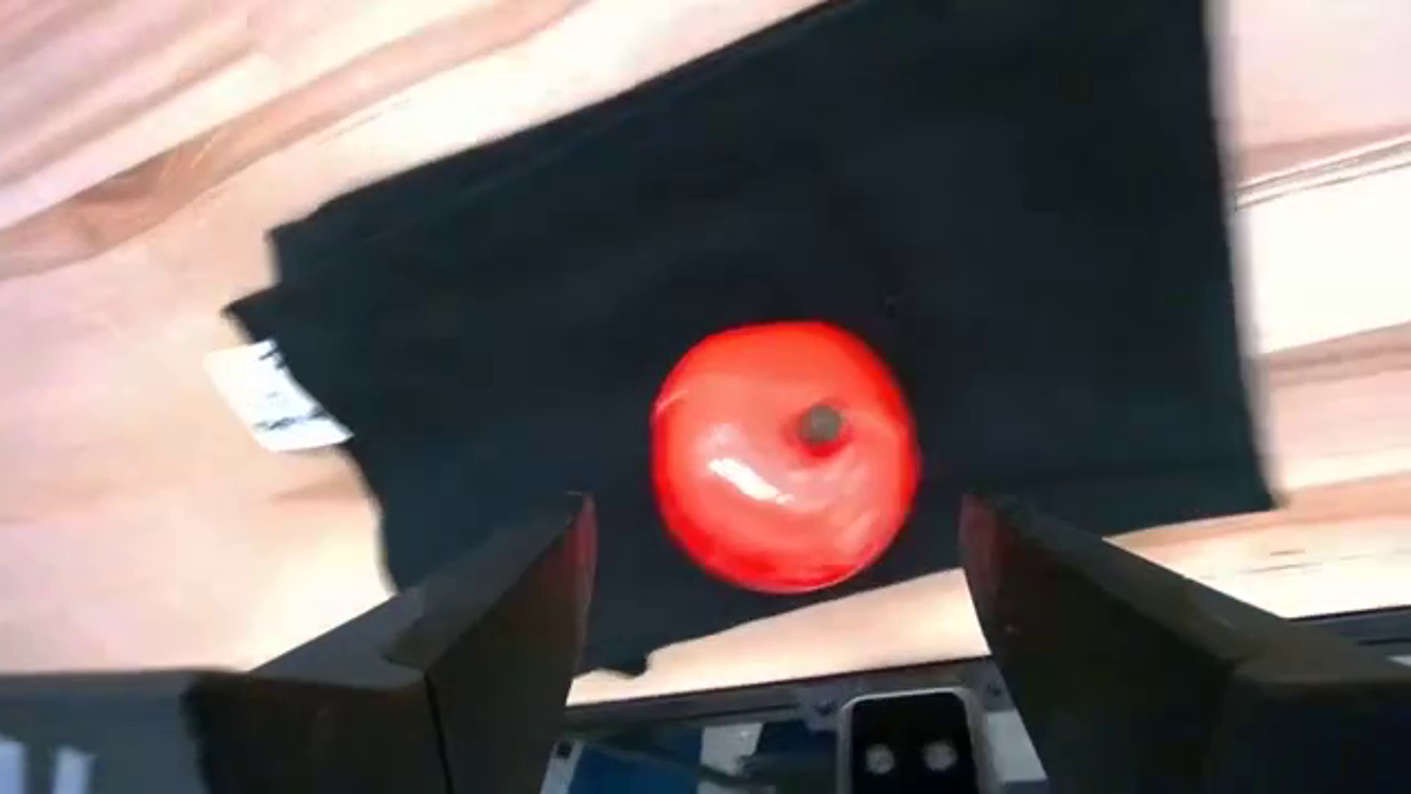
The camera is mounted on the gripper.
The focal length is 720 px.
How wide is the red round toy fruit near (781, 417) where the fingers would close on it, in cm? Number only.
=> 5.5
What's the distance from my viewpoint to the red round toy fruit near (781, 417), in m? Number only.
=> 0.142
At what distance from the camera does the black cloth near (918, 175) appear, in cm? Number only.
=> 14.5
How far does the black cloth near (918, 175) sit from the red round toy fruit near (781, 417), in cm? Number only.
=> 5.7
